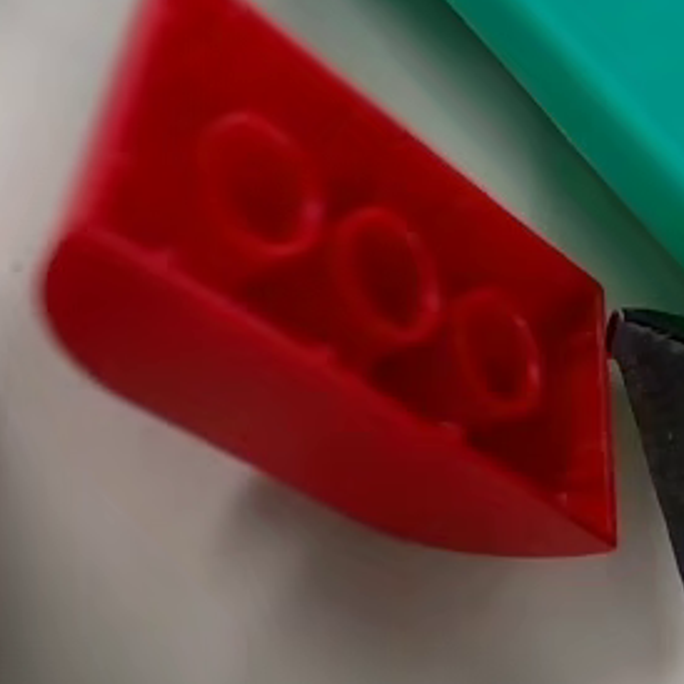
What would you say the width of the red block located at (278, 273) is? The true width of the red block located at (278, 273) is 3.4 cm.
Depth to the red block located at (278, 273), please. The camera is separated from the red block located at (278, 273) by 7.6 cm.
